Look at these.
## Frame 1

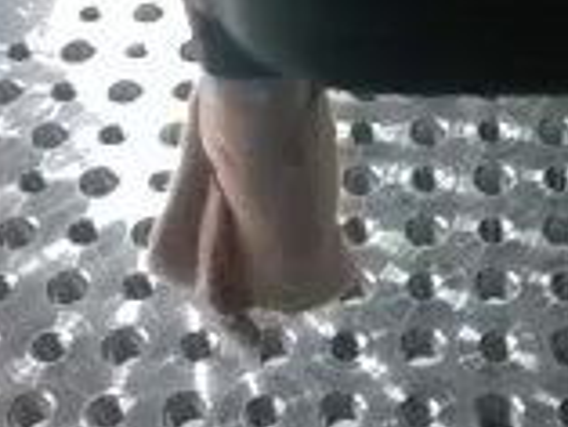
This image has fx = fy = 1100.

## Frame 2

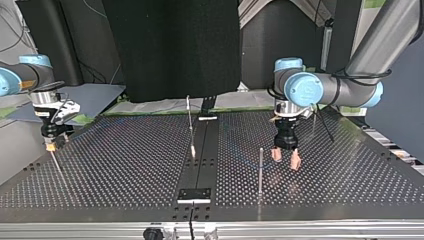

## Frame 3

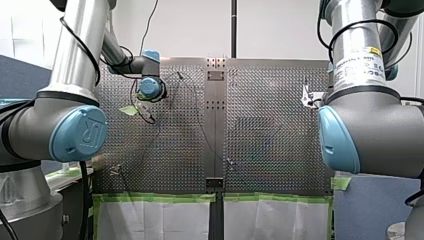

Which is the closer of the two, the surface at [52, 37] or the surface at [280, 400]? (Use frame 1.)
surface at [280, 400]
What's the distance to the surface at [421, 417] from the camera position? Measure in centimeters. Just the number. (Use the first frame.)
19.6
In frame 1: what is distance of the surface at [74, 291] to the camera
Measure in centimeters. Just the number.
22.7
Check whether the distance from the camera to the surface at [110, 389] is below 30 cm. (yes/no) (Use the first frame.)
yes
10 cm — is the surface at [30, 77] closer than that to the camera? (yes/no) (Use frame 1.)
no
